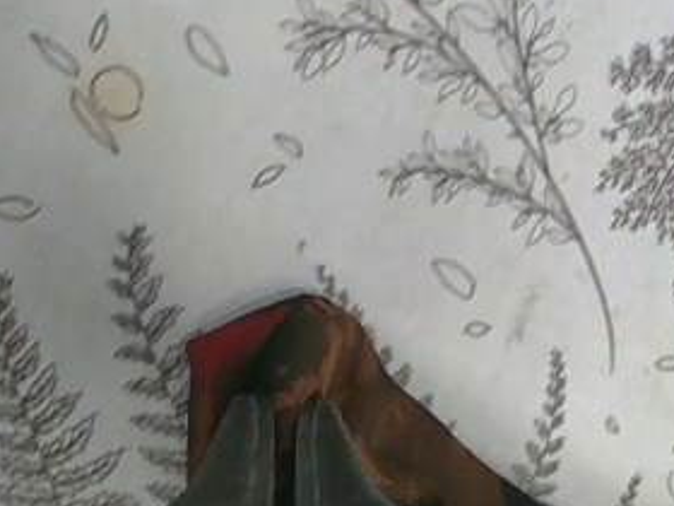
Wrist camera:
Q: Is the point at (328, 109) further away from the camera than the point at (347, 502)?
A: yes
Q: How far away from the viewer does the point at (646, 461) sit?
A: 7.0 in
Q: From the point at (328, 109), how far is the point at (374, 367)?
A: 1.6 in
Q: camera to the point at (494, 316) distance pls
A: 6.5 in
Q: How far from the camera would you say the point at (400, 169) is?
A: 6.2 in
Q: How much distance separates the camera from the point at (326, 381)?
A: 6.0 in
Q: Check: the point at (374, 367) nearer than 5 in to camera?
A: no
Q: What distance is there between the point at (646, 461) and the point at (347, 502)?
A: 3.6 in
